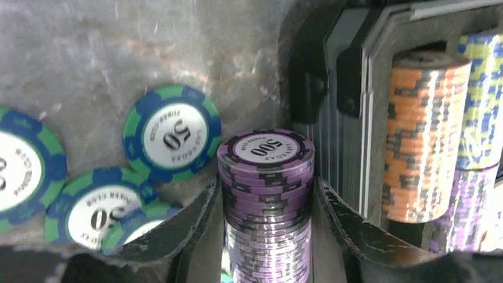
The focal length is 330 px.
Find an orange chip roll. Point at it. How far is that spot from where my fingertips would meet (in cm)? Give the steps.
Where the fingertips would meet: pixel (270, 183), depth ≈ 14.9 cm
Orange chip roll: pixel (421, 134), depth ≈ 12.7 cm
Forward = object depth - fingertip depth = 12.7 - 14.9 = -2.2 cm
Right of the fingertips ≈ 5.9 cm
Down from the fingertips ≈ -2.2 cm
Straight-line distance = √(forward² + right² + down²) = √((-2.2)² + 5.9² + (-2.2)²) = 6.7 cm
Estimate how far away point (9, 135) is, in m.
0.097
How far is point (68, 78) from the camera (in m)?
0.103
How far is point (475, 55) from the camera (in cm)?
14.8
